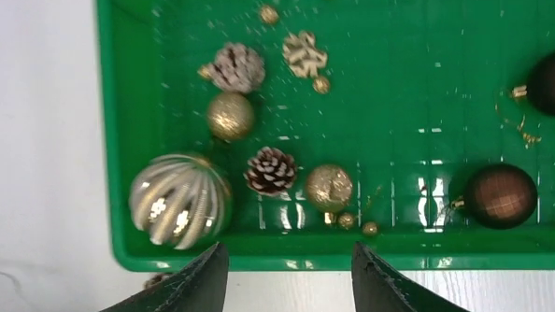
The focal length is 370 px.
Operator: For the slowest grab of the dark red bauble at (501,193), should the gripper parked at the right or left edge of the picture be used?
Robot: Left.
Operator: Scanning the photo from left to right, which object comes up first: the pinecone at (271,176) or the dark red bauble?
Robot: The pinecone.
